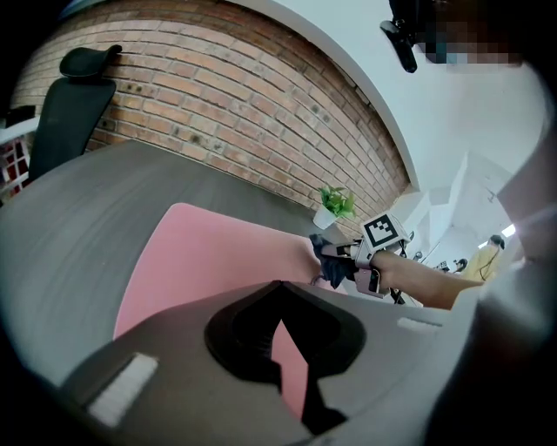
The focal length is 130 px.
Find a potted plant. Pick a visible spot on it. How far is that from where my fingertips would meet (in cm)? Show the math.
Where the fingertips would meet: at (289, 279), depth: about 11.0 cm
Potted plant: at (335, 205), depth: about 57.9 cm
Forward = object depth - fingertip depth = 57.9 - 11.0 = 46.9 cm
Right of the fingertips: about 24.9 cm
Down from the fingertips: about -12.0 cm
Distance = sqrt(forward^2 + right^2 + down^2) = sqrt(46.9^2 + 24.9^2 + (-12.0)^2) = 54.4 cm
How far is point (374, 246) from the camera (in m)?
0.209
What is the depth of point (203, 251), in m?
0.203
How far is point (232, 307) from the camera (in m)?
0.060
